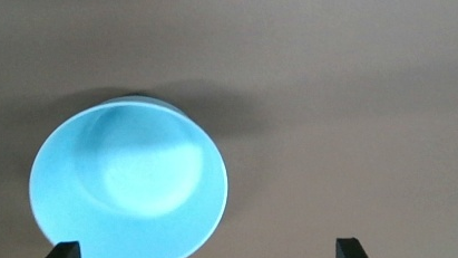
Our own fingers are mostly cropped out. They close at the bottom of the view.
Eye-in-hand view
Query: From the wrist camera, does the light blue bowl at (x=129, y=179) show up left or right of the gripper? Answer in a sentence.
Result: Relative to the end effector, the light blue bowl falls on the left.
Query: How far forward until the jaws are level with the light blue bowl? [millimeters] Answer in a sentence.
Result: Looking down the gripper's axis, the fingertips are behind the light blue bowl by 146 millimeters.
